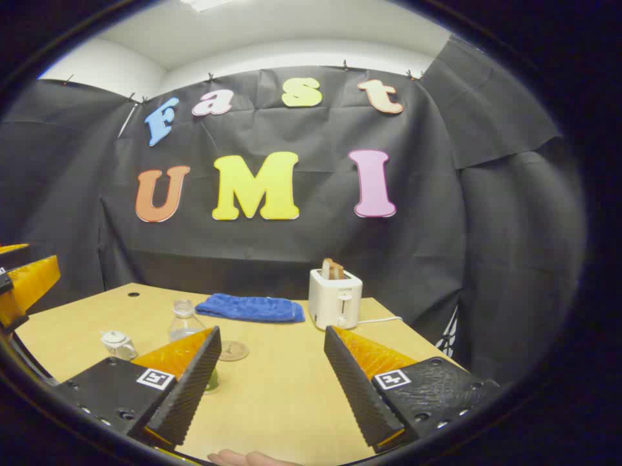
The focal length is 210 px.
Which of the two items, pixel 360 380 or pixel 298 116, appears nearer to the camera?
pixel 360 380

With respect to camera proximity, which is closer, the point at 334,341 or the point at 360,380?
the point at 360,380

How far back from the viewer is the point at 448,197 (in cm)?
71.9

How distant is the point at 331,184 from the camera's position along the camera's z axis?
76.9 centimetres

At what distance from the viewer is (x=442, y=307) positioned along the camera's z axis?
0.697 m

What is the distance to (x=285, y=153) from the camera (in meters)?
0.793

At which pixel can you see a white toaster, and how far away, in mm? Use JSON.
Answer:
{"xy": [335, 298], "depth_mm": 508}

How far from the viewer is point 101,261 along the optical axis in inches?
27.87

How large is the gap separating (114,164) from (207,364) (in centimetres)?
149.6

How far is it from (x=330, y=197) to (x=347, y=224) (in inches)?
5.11

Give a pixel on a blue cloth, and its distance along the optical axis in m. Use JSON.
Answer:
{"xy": [252, 308], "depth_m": 0.609}

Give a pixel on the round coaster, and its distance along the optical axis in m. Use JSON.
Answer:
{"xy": [233, 351], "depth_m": 0.380}

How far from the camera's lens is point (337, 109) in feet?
2.668

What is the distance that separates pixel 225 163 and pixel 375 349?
906 millimetres

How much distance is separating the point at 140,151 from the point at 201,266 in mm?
912

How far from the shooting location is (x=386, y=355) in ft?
0.309

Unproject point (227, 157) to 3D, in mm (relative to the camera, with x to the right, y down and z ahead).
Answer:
(-349, -379, 796)

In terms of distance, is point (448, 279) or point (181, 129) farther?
point (181, 129)

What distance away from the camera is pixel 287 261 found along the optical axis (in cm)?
75.9

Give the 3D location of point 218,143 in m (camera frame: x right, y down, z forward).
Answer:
(-0.408, -0.481, 0.810)

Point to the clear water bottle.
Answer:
[183, 321]
